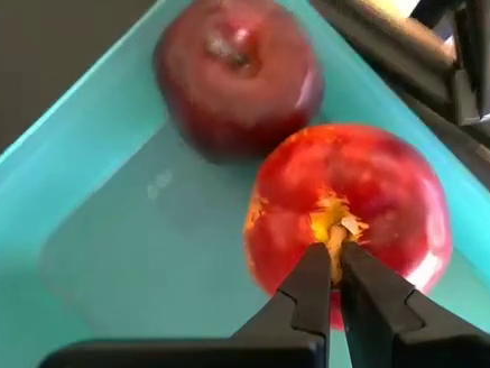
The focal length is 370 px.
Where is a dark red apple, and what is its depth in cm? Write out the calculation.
Pixel: (236, 73)
Edge pixels: (175, 115), (301, 27)
Size in the image = sqrt((301 - 175)^2 + (115 - 27)^2) = 154 px
True size: about 5.6 cm
Distance = focal length * true size / size in the image = 370 * 5.6 / 154 = 13.5 cm
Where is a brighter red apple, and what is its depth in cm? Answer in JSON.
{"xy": [353, 208], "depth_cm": 10.8}
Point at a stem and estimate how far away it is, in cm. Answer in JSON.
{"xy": [333, 228], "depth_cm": 10.6}
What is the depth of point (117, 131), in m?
0.172
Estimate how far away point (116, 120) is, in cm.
16.6
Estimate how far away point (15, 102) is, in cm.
19.7
